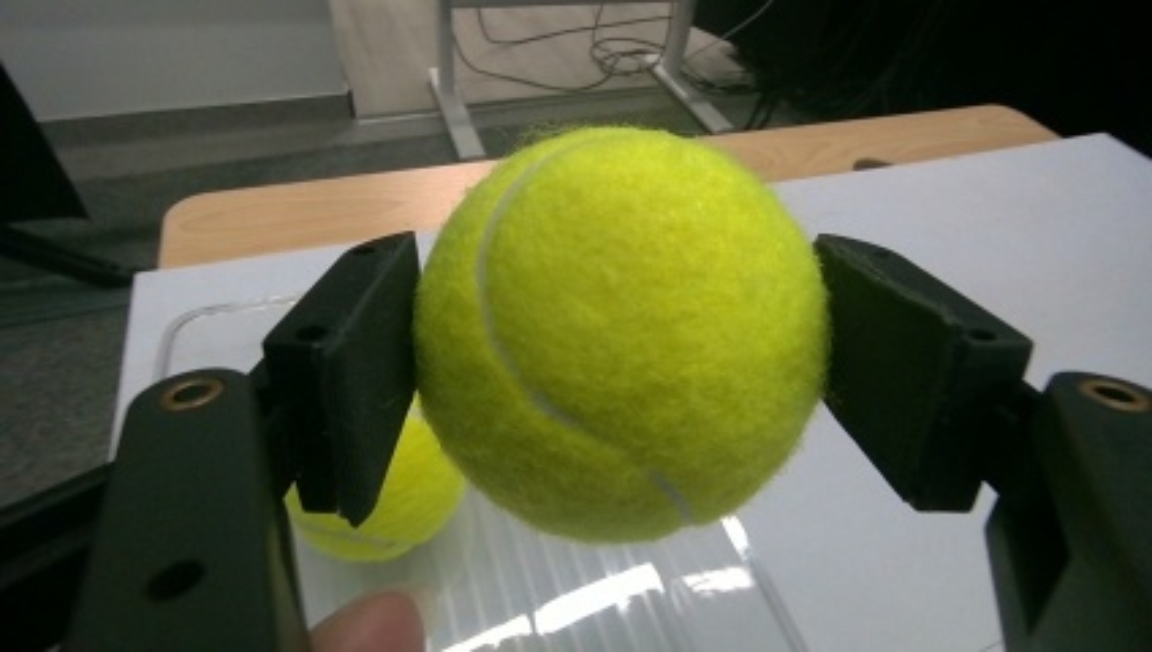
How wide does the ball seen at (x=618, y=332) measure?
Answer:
0.068 m
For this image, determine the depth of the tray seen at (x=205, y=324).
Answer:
0.210 m
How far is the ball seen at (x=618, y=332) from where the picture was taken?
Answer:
0.084 m
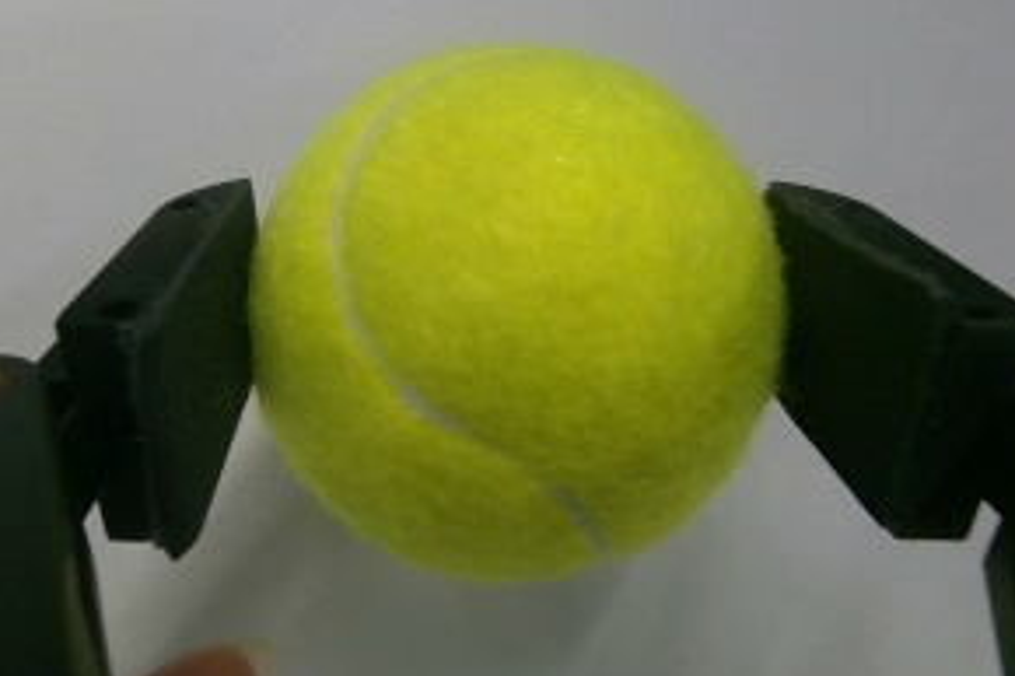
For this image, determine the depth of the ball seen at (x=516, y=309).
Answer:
0.084 m
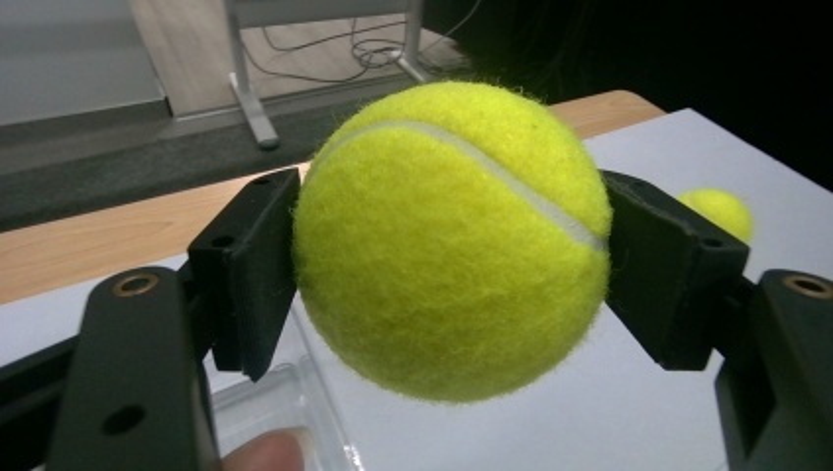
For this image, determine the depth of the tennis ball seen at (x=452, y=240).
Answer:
0.078 m
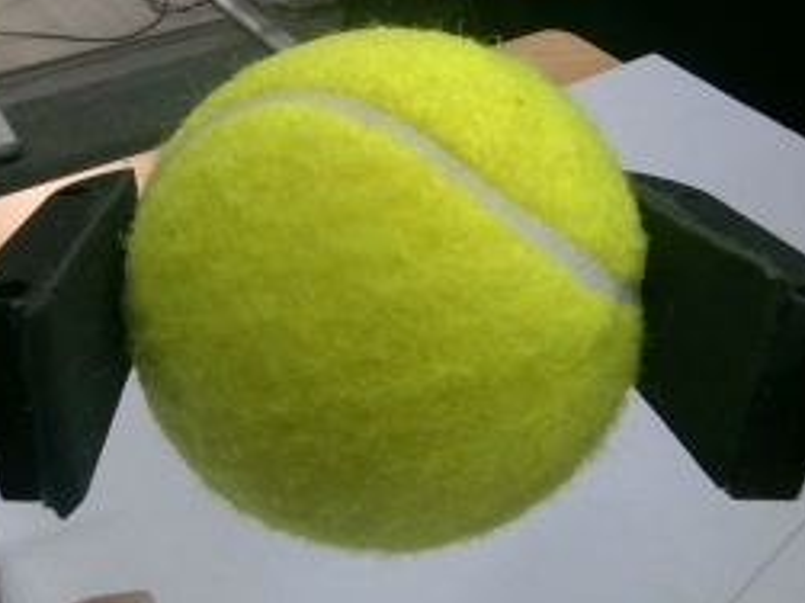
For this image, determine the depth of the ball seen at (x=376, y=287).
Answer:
0.078 m
